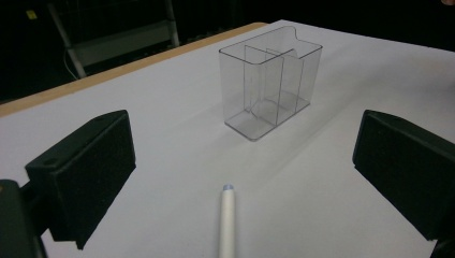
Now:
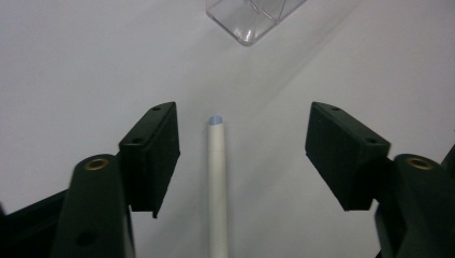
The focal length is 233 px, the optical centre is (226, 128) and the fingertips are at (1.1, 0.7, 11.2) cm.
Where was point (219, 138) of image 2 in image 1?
[230, 199]
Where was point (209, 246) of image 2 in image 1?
out of view
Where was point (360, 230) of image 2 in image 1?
out of view
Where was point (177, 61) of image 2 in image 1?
[201, 152]
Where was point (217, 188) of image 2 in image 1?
[227, 238]
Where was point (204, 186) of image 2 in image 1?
[216, 241]
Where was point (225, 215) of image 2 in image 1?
out of view
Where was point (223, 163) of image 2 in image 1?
[233, 219]
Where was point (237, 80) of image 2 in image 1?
[246, 163]
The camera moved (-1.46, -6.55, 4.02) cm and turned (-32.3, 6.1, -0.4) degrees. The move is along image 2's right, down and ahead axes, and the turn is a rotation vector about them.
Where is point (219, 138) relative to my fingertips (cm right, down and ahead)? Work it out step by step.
In image 1: (230, 199)
Lens distortion: small
Corrected for the turn = (230, 199) rotated by (32.3, -6.1, 0.4) degrees = (205, 64)
Disparity in y = 64 - 138 = -74 px
Pixels from centre = 64 - 128 = -64 px
Depth = (focal length * move down - pixels from centre * move ahead) / disparity = (233 * (-6.55) - (-64) * 4.02) / (-74) = (-1526.15 - (-257.28)) / (-74) = -1268.87 / (-74) = 17.1 cm
Right of the camera = (x - centre x) * depth / focal length = (219 - 226) * 17.1 / 233 = -0.5 cm
Down from the camera = (y - centre y) * depth / focal length = (138 - 128) * 17.1 / 233 = 0.7 cm
Offset = (right, down, depth) - fingertips = (-0.5, 0.7, 17.1) - (1.1, 0.7, 11.2) = (-1.6, 0.0, 5.9) cm
Between the fingers? no
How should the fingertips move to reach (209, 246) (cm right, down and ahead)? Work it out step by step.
In image 1: out of view, so can't triangulate
Estimated depth ~ 15.1 cm
Right of the camera = (x - centre x) * depth / focal length = (209 - 226) * 15.1 / 233 = -1.1 cm
Down from the camera = (y - centre y) * depth / focal length = (246 - 128) * 15.1 / 233 = 7.6 cm
Offset = (right, down, depth) - fingertips = (-1.1, 7.6, 15.1) - (1.1, 0.7, 11.2) = (-2.2, 6.9, 3.9) cm
Between the fingers? no
